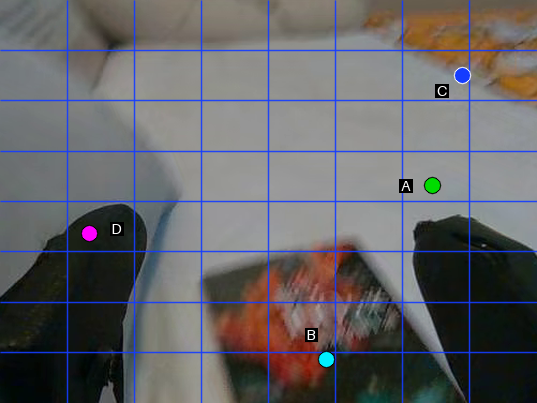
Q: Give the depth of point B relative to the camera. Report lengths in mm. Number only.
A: 314
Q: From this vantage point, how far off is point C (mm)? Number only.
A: 877
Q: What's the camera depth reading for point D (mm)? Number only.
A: 82
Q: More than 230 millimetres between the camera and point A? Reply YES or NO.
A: YES
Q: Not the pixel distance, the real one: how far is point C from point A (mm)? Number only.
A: 452
